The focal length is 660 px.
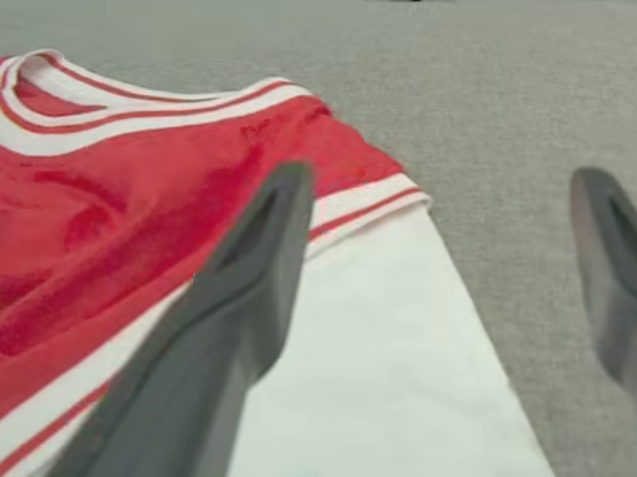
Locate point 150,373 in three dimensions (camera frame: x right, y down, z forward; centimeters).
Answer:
(-1.7, 1.4, 7.7)

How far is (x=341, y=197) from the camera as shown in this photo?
0.727 ft

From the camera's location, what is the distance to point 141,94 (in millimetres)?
308

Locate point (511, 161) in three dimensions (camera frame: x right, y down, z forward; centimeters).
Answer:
(7.2, -2.9, 24.0)

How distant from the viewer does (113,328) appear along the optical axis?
0.20 meters

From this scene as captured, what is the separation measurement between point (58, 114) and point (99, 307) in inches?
4.76

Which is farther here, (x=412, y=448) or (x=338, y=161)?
(x=338, y=161)

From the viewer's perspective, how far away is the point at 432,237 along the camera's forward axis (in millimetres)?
212

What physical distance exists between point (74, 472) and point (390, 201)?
0.532 feet

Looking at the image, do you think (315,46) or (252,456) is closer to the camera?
(252,456)

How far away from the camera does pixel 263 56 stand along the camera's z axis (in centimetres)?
33.4

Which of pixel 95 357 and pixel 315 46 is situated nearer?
pixel 95 357

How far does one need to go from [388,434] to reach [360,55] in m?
0.20

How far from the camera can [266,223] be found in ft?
0.32

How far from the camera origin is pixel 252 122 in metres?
0.25

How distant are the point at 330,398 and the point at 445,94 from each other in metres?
0.15

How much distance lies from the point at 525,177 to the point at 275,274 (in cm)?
16.5

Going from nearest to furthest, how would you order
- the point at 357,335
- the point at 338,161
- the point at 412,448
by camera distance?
1. the point at 412,448
2. the point at 357,335
3. the point at 338,161

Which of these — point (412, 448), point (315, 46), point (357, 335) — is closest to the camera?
point (412, 448)

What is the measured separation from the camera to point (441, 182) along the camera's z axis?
238 mm

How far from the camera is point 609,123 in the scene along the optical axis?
250mm

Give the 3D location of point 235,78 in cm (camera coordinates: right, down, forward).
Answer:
(-3.9, -7.6, 31.8)
